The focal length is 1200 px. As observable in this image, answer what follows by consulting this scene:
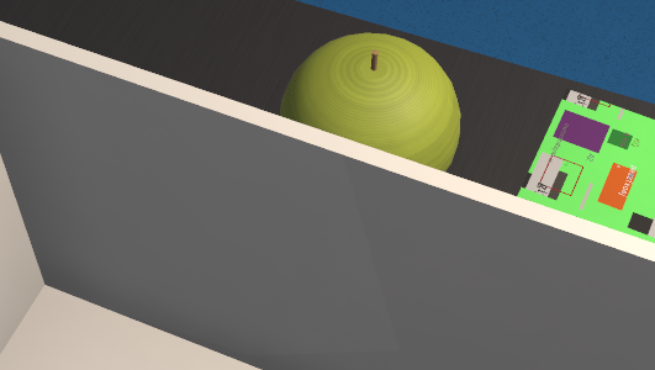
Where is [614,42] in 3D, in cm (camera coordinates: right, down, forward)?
(37.1, -18.4, 154.7)

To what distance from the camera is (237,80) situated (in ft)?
1.94

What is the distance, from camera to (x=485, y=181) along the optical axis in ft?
1.84

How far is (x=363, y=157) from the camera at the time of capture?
35.6cm

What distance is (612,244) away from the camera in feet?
1.11

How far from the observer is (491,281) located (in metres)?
0.38

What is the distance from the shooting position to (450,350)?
423 mm

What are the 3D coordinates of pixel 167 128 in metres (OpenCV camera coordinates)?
(-0.051, -0.018, 0.383)

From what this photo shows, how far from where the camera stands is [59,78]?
38.5 centimetres

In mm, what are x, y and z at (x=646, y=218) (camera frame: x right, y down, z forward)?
(135, 14, 509)

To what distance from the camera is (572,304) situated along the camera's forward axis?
14.54 inches

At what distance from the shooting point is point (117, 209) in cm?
43.9
